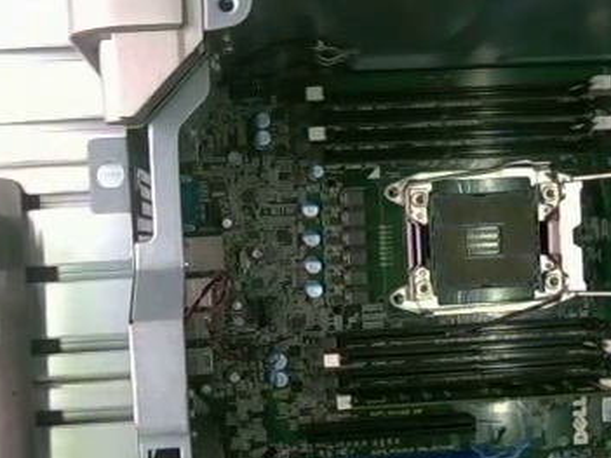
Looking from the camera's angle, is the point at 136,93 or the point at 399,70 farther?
the point at 399,70

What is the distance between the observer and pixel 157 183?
222 millimetres

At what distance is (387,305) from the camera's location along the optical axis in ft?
1.193

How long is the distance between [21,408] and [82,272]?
0.264 feet

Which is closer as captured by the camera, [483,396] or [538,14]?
[538,14]

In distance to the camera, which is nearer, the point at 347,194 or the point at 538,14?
the point at 538,14

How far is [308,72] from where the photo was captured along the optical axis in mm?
350

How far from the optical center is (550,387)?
14.26 inches

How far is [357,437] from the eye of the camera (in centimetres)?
35.8

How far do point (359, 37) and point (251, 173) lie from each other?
0.319ft

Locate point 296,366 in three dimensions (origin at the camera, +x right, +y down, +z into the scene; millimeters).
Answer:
(-5, 73, 358)

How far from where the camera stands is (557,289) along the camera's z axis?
36.8cm

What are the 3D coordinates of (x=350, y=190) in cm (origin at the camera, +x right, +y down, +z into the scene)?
(2.3, -2.0, 36.2)

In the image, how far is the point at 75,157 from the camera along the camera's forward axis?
370 mm

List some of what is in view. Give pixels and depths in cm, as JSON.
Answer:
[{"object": "motherboard", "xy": [263, 244], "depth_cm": 35.9}, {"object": "case", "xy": [162, 281], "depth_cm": 21.6}]

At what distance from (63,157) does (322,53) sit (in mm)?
155

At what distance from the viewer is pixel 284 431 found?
35.7 cm

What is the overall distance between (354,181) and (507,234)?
0.086 metres
